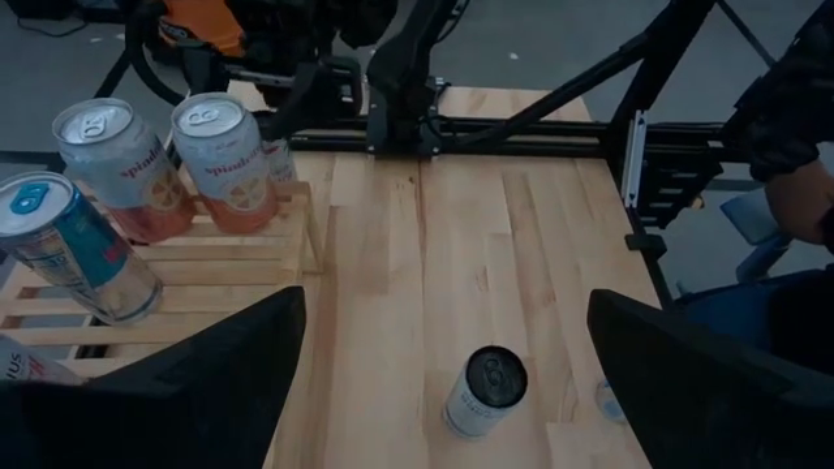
Would a small leftward shift of the gripper, as seen by the wrist camera, take it away from or toward the lid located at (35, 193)?
toward
To spot the lid near the end of an edge-to-edge sweep of the photo, should the sweep begin at the left or right edge?
right
